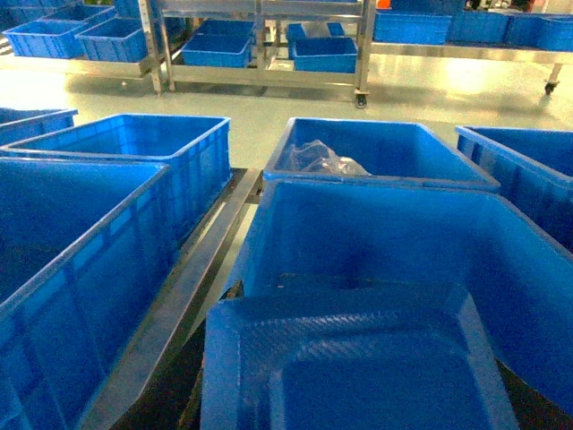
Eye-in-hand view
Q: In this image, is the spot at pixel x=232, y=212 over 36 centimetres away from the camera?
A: yes
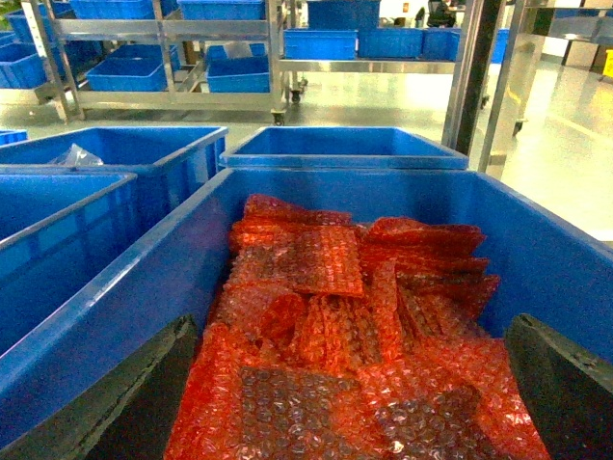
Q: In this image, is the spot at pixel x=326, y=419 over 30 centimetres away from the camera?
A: no
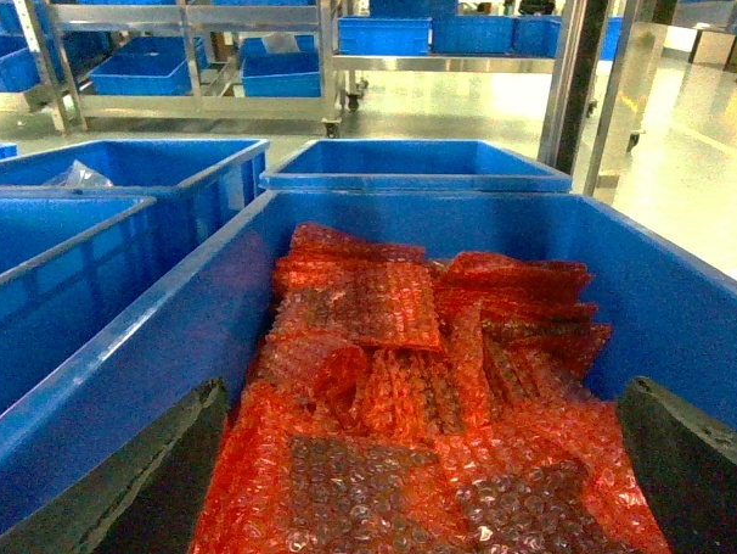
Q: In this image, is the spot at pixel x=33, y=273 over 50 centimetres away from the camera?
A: no
